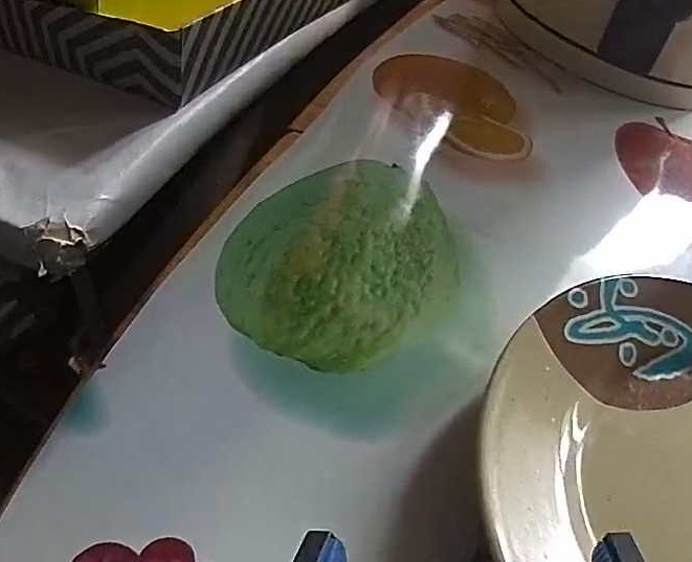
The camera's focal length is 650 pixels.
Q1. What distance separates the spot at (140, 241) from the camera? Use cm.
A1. ~25.1 centimetres.

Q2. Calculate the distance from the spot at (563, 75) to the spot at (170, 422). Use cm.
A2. ~26.1 centimetres.

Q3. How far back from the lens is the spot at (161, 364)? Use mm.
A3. ~174 millimetres.

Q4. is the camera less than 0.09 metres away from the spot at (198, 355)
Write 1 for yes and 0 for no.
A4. 0

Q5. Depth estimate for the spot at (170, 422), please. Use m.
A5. ~0.163 metres.

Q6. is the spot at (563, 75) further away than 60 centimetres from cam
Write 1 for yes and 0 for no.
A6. 0

